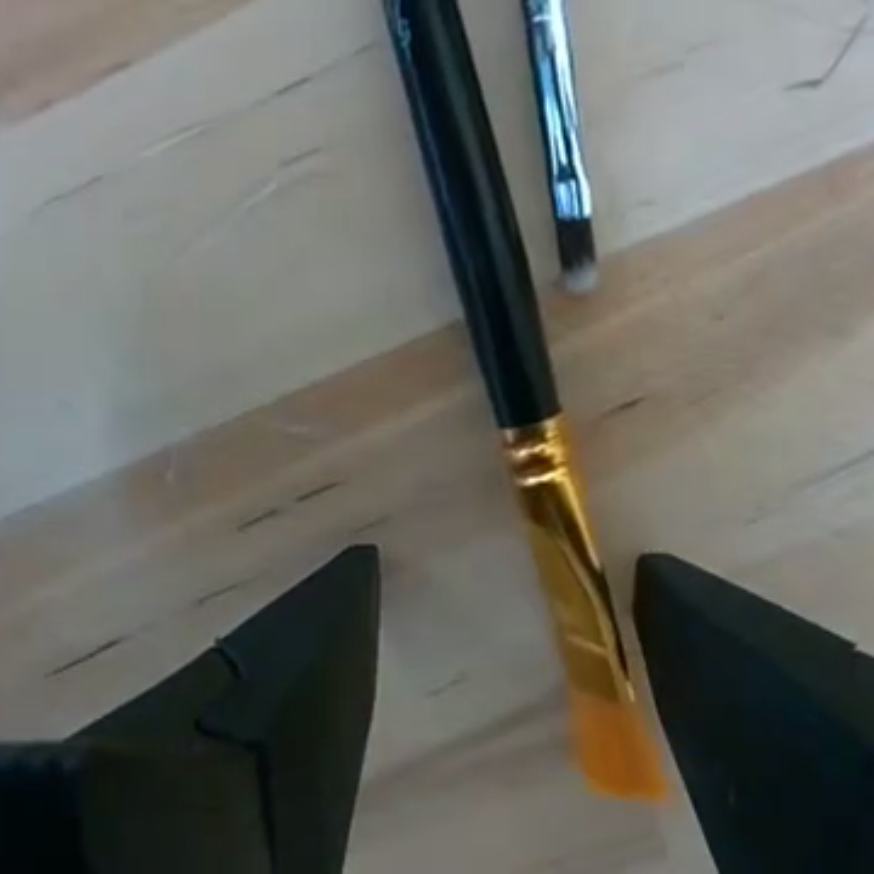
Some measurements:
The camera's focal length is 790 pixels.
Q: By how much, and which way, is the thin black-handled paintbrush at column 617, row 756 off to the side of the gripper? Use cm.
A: 1.6cm right
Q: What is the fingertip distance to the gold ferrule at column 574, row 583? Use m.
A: 0.009m
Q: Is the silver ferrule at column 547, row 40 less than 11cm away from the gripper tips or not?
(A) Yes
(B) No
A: (A)
